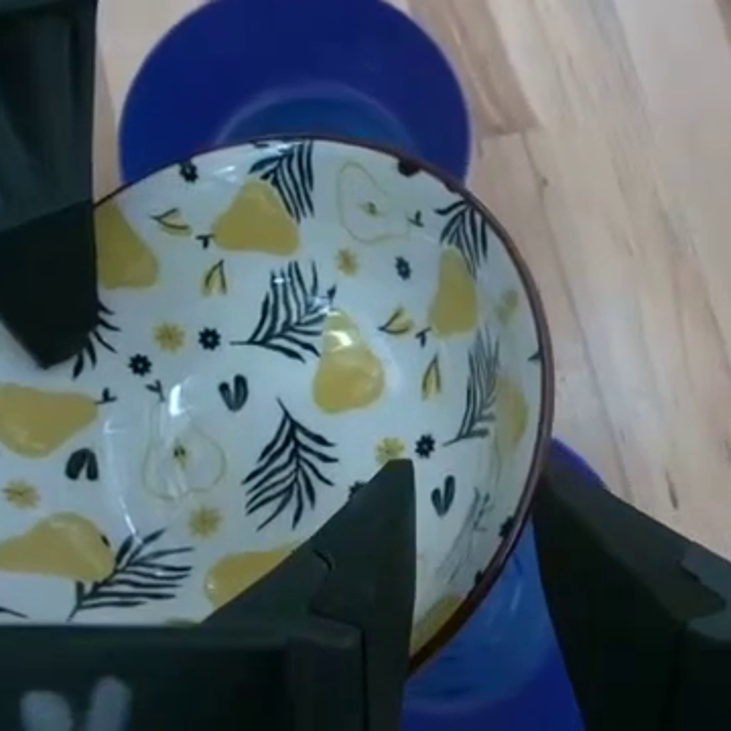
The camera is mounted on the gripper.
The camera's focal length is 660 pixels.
fingers to the blue bowl located at <271, 68> how far
Reply in plain English.
Answer:
From the fingertips, the distance to the blue bowl located at <271, 68> comes to 21.1cm.
I need to know whether the patterned bowl located at <319, 346> is less than 2.4cm from the hand's fingertips. (Y/N)
Answer:
N
